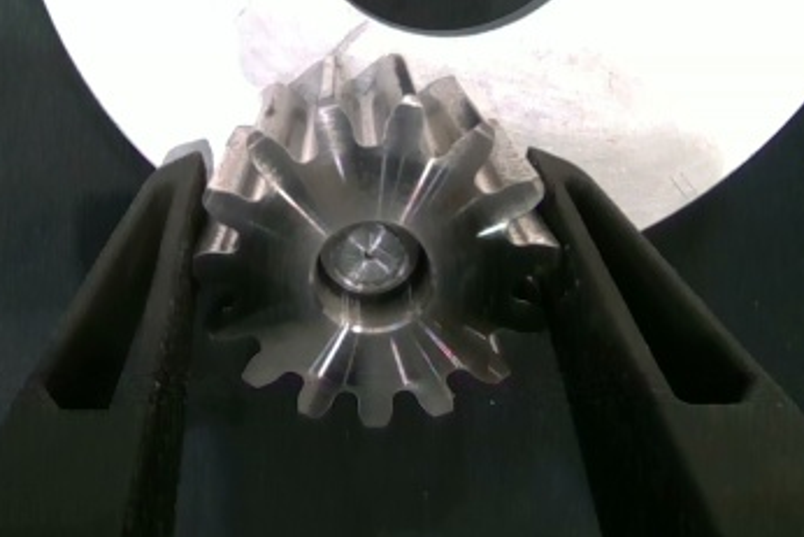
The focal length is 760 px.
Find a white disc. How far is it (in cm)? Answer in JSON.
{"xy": [661, 68], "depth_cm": 12.1}
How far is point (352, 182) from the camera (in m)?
0.097
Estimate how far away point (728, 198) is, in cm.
13.2
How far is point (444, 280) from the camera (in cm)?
10.0
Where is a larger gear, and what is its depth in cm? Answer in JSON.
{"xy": [377, 249], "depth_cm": 10.1}
